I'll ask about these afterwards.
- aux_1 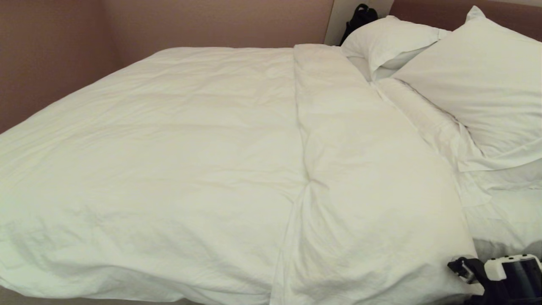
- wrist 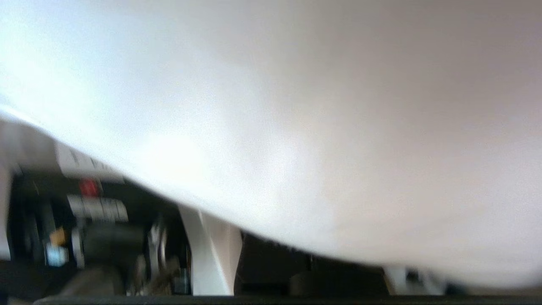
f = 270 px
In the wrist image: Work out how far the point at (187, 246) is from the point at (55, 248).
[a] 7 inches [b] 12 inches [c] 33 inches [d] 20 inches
[b] 12 inches

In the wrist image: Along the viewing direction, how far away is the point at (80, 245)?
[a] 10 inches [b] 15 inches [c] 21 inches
[c] 21 inches

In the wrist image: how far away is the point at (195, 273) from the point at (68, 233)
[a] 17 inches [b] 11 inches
[b] 11 inches

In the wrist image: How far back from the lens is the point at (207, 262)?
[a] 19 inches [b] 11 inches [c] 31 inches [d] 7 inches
[a] 19 inches

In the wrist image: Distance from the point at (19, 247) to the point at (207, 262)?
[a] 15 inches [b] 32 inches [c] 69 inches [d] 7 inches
[a] 15 inches

